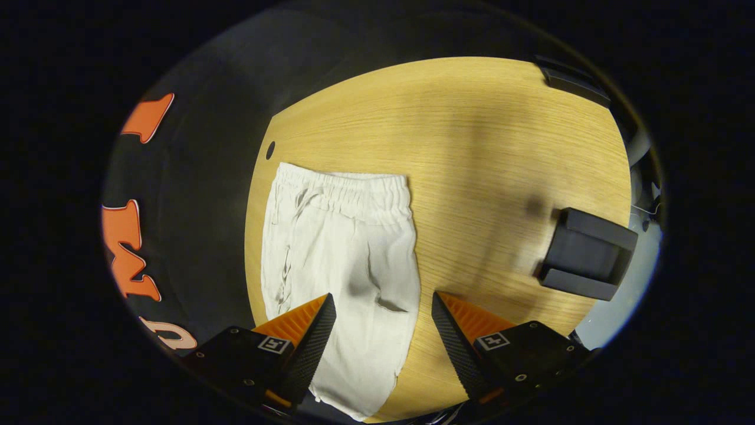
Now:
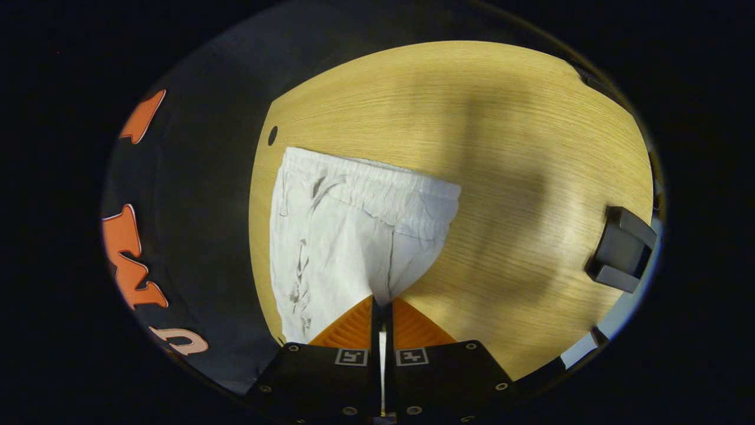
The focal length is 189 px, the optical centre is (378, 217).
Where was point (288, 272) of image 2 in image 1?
[275, 275]
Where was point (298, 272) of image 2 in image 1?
[283, 274]
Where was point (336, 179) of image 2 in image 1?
[315, 191]
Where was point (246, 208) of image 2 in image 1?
[243, 216]
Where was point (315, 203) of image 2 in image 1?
[299, 212]
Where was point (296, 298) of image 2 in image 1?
[281, 300]
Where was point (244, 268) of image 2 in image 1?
[237, 274]
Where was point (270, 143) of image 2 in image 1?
[268, 157]
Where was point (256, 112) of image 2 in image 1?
[257, 126]
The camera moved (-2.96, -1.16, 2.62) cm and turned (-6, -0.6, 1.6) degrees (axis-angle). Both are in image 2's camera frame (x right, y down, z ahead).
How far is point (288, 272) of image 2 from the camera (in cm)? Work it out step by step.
In image 1: (275, 275)
Lens distortion: too large to triangulate
Depth by eye ≈ 30.4 cm
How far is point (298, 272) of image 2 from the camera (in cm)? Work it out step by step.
In image 1: (283, 274)
Lens distortion: too large to triangulate
Depth by eye ≈ 27.7 cm
